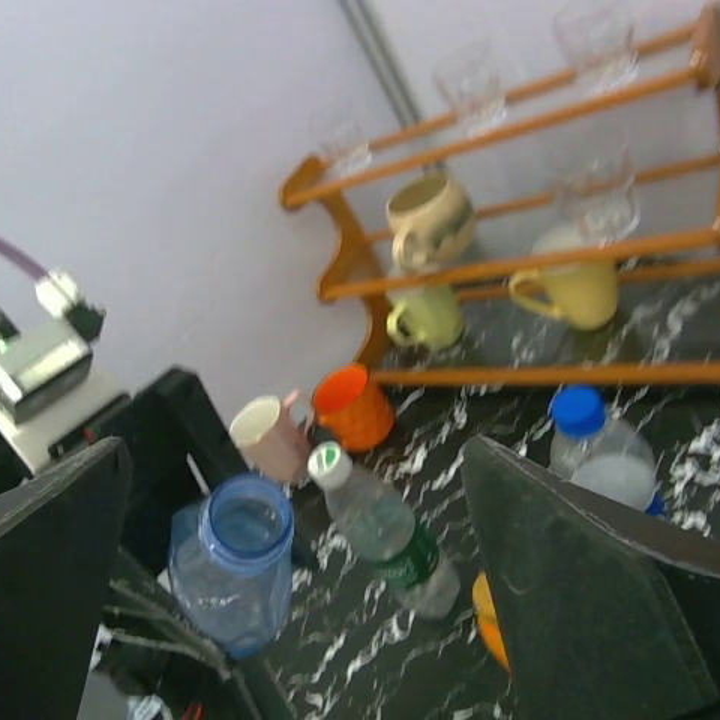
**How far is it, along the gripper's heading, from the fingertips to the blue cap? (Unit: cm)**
13.6cm

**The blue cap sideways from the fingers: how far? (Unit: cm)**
17.9cm to the right

